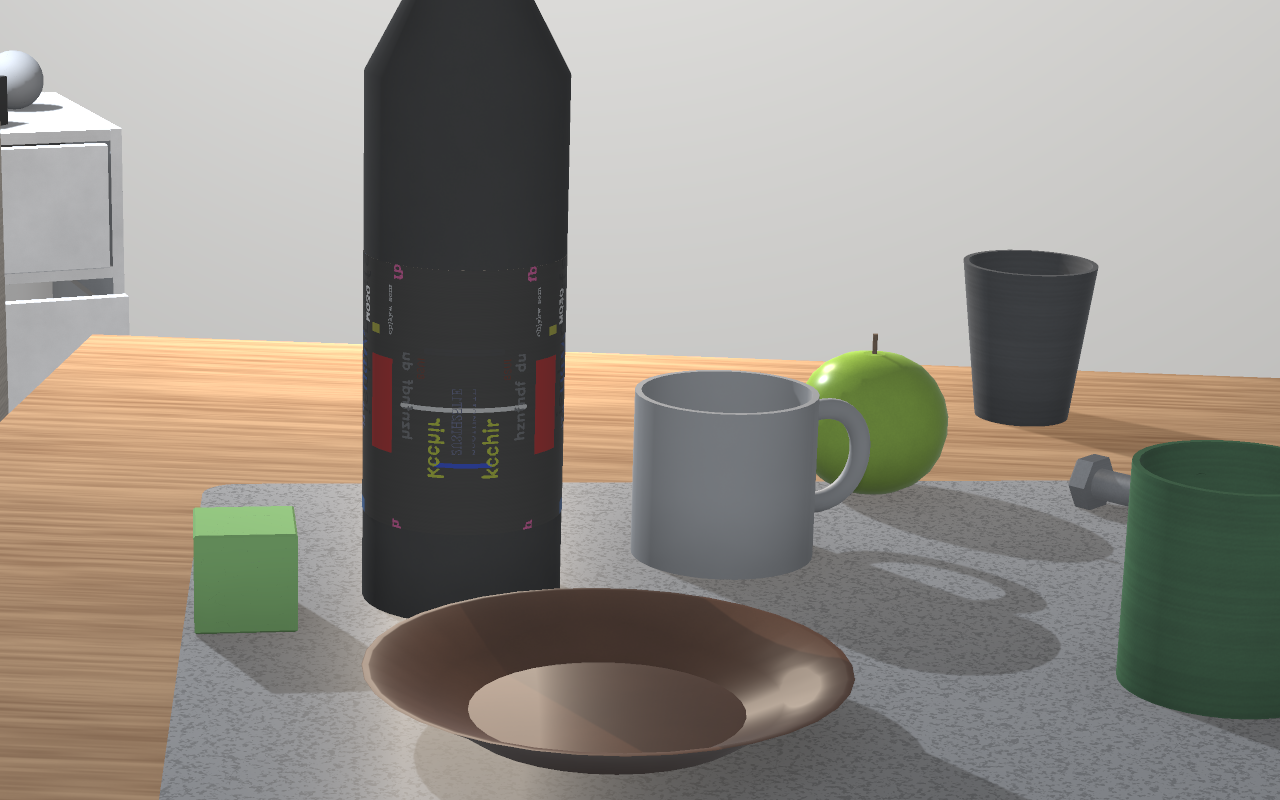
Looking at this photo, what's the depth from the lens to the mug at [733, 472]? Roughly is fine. about 49in
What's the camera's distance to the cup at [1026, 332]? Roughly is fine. about 60in
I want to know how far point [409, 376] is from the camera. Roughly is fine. about 45in
